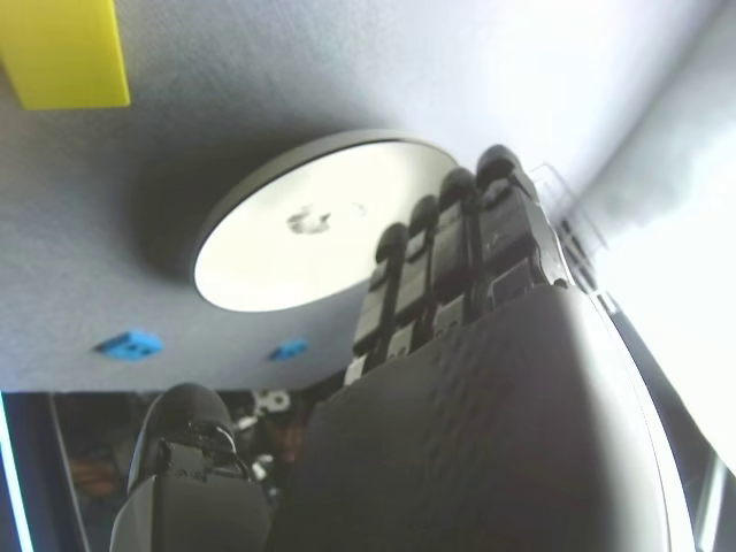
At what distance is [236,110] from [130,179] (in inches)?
2.33

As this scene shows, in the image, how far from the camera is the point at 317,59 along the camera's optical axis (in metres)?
0.16

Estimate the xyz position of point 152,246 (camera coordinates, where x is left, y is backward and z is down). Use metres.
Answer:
(0.140, -0.220, -0.028)

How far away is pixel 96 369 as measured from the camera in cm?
31.7

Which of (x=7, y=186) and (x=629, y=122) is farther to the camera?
(x=629, y=122)

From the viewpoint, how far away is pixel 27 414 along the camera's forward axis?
499mm

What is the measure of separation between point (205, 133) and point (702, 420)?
78.2cm

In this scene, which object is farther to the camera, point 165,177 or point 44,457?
point 44,457

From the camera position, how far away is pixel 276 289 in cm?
28.8

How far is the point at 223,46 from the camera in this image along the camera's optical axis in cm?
13.9

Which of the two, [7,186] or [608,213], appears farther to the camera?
[608,213]

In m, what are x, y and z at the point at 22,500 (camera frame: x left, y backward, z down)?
(0.444, -0.436, 0.247)

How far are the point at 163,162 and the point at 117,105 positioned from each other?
0.04m

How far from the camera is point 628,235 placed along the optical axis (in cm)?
52.8

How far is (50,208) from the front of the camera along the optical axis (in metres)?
0.17

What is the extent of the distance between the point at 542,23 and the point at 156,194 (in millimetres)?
225

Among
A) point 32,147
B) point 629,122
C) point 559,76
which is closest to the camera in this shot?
point 32,147

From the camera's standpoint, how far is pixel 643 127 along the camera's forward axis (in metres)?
0.41

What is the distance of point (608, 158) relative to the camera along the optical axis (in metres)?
0.46

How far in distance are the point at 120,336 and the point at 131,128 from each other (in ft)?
0.66

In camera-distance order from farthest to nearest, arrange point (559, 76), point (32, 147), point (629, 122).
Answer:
1. point (629, 122)
2. point (559, 76)
3. point (32, 147)

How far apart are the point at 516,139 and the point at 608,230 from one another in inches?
12.65

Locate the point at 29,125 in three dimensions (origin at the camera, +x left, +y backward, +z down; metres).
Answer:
(0.131, -0.132, -0.060)
